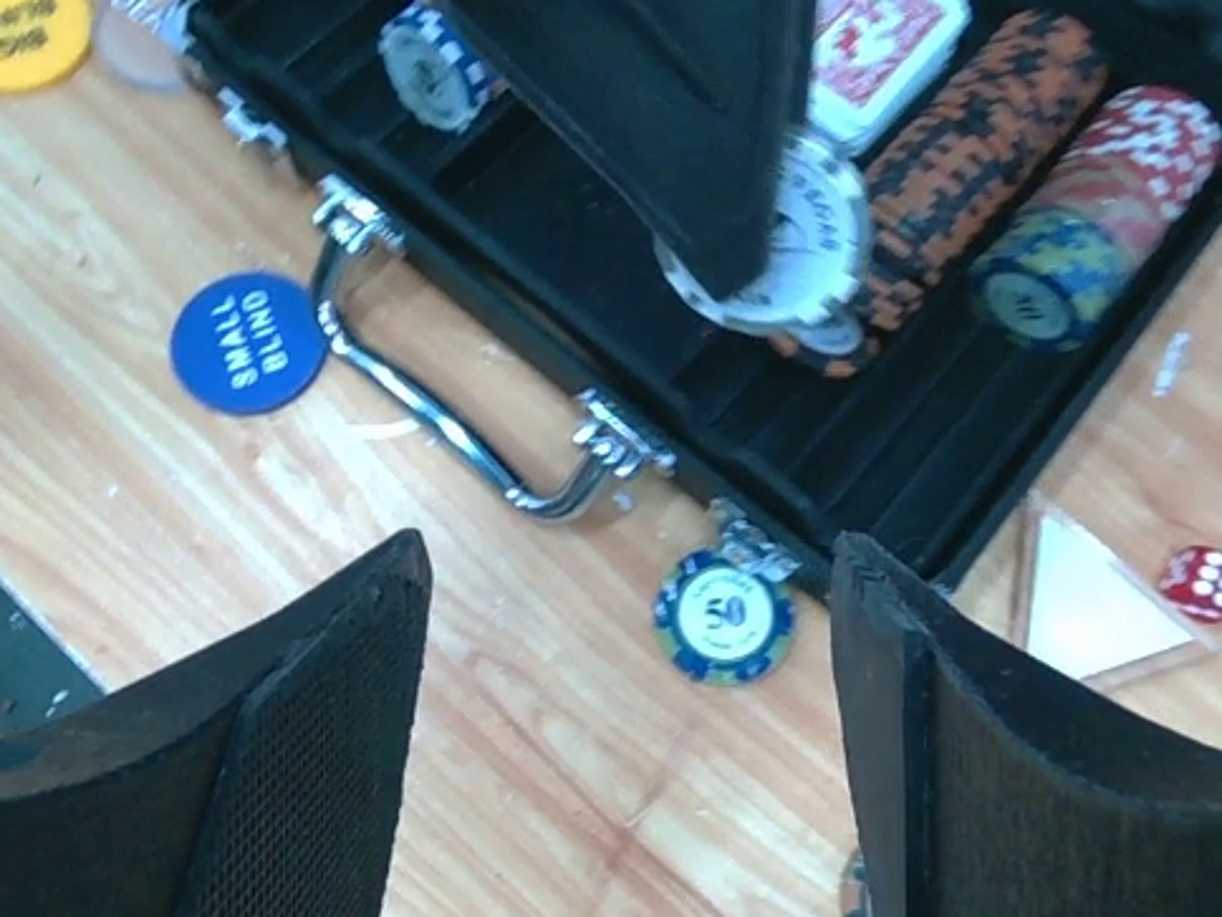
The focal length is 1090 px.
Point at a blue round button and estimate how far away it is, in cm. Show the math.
Position in the image: (248, 344)
Edges: (176, 371), (313, 320)
Span in pixels = √((313 − 176)² + (371 − 320)²) = 146 px
Real span ≈ 4.4 cm
Distance = focal length × real span / span in pixels = 1090 × 4.4 / 146 = 32.8 cm
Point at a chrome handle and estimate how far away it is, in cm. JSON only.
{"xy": [438, 418], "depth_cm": 32.5}
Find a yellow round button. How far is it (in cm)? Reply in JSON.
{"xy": [16, 31], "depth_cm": 37.0}
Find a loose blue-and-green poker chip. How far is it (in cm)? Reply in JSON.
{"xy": [723, 615], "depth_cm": 31.2}
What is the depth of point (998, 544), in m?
0.33
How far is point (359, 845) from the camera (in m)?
0.11
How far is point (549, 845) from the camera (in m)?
0.29
